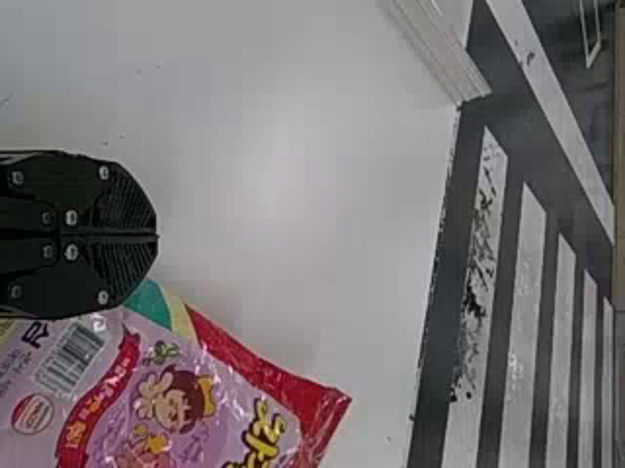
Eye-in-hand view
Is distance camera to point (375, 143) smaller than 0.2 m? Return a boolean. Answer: false
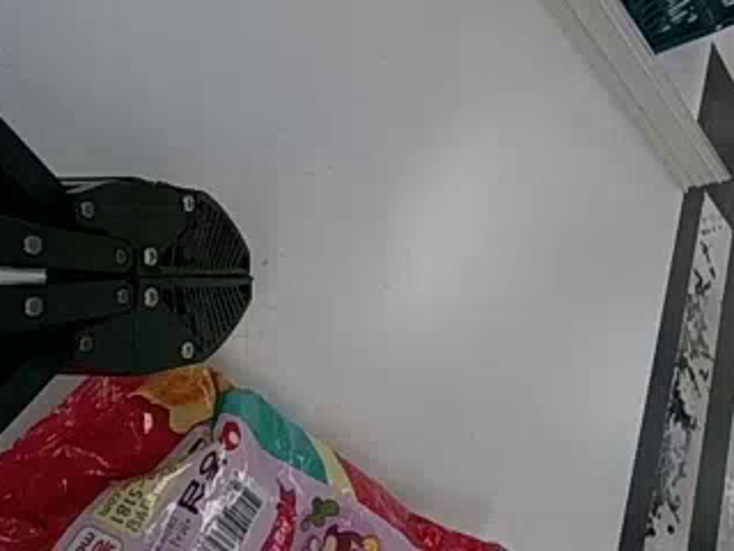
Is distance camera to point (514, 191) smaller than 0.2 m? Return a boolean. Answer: false
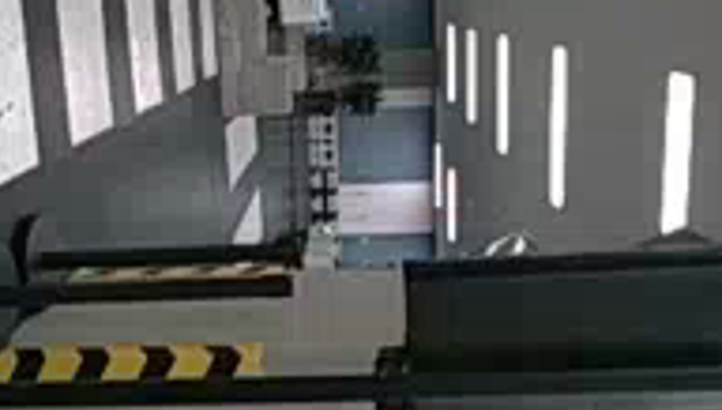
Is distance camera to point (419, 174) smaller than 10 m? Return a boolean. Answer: false
